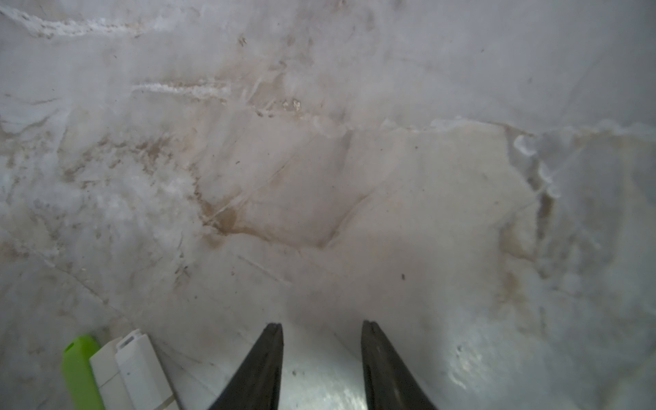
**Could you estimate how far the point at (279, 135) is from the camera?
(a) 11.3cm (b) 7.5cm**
(a)

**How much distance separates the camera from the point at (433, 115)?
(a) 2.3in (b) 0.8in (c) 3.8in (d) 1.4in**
(c)

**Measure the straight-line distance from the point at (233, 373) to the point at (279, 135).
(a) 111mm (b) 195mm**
(a)

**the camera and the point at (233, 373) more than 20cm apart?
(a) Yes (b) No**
(b)

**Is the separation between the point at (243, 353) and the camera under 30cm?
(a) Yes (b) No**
(a)

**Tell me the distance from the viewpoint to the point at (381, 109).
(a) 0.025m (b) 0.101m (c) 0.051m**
(b)

